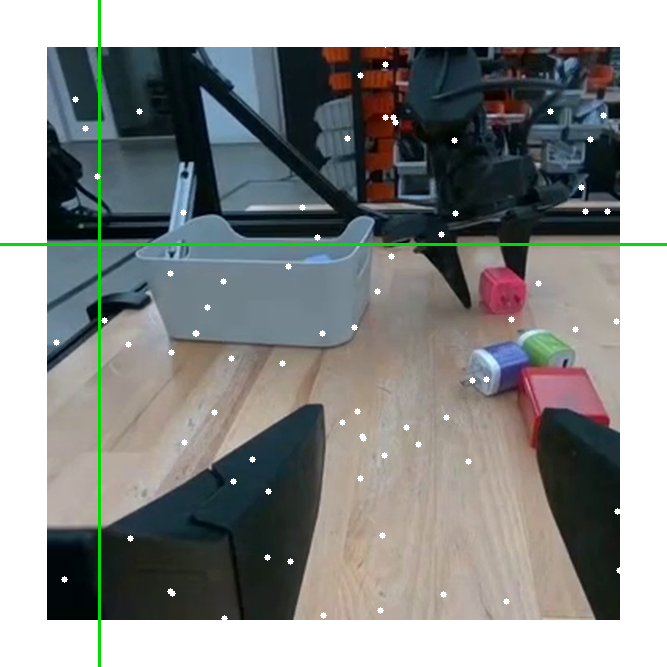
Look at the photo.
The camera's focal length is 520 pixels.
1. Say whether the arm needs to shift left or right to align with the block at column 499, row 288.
Right!
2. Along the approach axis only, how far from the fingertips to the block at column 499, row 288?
That'd be 15.3 in.
